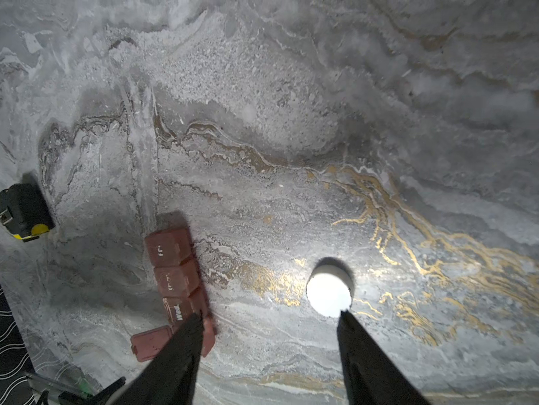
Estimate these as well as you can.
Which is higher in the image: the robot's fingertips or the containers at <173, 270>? The containers at <173, 270> is higher in the image.
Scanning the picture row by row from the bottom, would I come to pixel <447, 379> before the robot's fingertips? Yes.
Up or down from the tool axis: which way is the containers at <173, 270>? It's down.
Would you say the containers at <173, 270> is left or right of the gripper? Left, judging by the image.
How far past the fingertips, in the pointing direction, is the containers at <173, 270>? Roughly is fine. 9 cm ahead.
